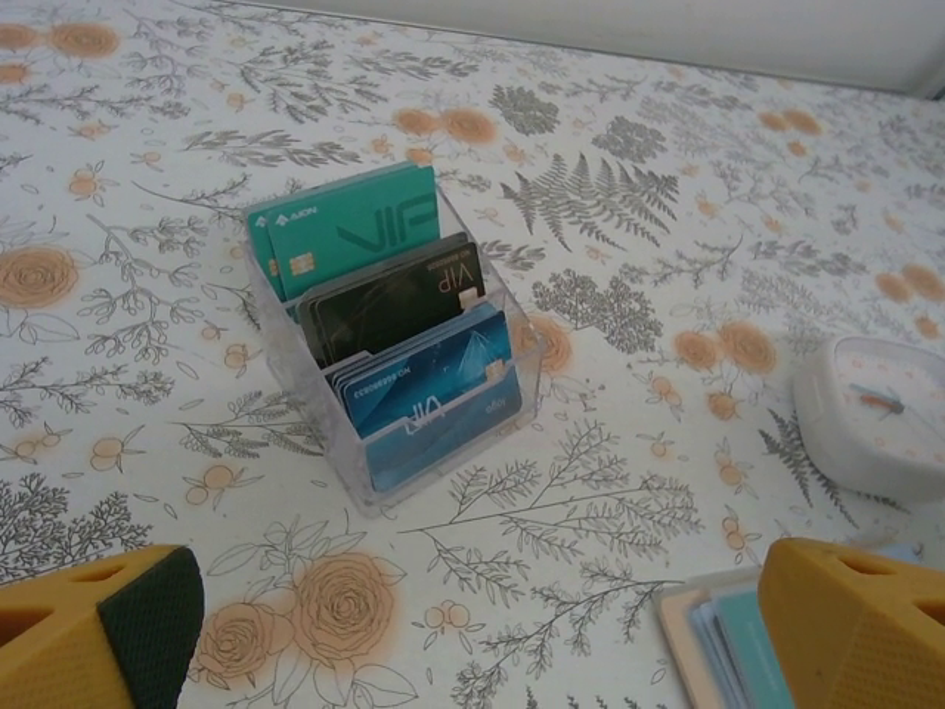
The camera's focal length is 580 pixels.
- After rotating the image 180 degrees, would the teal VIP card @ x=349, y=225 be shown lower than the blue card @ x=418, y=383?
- Yes.
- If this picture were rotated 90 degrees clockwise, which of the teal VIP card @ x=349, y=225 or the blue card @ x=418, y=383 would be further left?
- The blue card.
